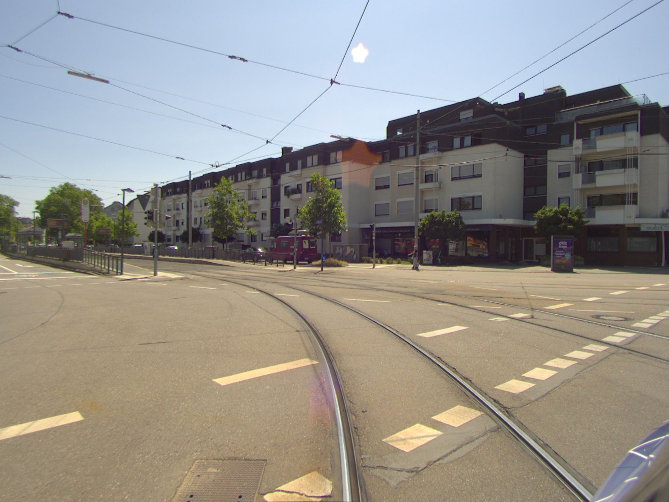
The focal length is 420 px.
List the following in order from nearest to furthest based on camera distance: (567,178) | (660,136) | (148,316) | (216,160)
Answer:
(148,316) < (216,160) < (660,136) < (567,178)

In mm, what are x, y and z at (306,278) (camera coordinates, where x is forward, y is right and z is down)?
(19282, -1342, 1219)

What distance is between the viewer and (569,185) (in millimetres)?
37956

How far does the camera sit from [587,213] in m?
33.5

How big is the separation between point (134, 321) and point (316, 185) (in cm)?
2694

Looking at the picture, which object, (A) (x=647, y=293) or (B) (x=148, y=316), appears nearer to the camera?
(B) (x=148, y=316)

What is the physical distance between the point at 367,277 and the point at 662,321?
12.1m

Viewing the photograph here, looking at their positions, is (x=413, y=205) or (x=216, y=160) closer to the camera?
(x=216, y=160)

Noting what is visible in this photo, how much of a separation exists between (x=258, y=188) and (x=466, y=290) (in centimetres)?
4428

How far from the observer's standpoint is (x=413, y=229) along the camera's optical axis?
133ft

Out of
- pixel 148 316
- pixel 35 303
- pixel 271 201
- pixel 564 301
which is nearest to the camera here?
pixel 148 316

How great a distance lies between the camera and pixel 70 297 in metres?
11.9

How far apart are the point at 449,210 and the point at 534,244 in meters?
8.57

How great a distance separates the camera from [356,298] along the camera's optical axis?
12.0 meters

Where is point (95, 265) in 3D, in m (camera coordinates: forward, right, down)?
(24.47, -14.58, 0.82)

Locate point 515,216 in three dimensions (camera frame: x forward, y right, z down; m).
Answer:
(38.99, 16.45, -3.06)

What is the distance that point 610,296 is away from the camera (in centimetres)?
1345

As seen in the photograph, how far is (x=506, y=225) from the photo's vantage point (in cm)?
3782

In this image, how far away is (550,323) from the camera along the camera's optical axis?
28.2ft

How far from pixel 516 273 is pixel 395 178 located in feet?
68.5

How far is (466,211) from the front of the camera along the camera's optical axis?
38309 mm

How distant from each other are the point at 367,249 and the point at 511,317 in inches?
1141

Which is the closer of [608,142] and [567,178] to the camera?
[608,142]
